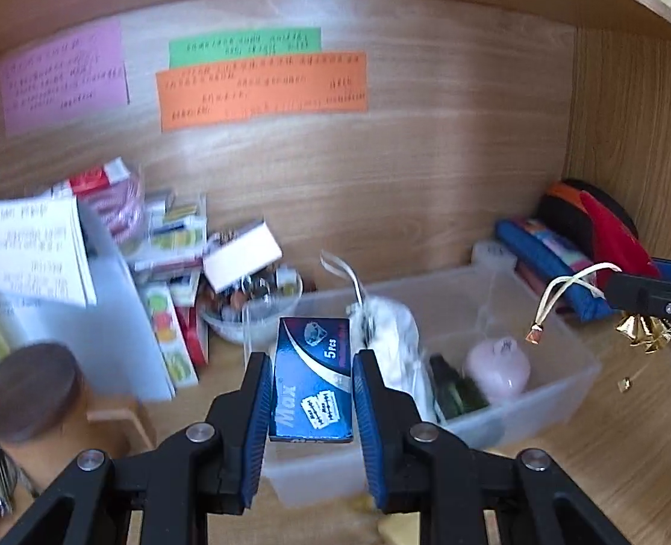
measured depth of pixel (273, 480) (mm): 194
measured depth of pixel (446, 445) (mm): 71
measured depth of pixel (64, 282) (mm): 186
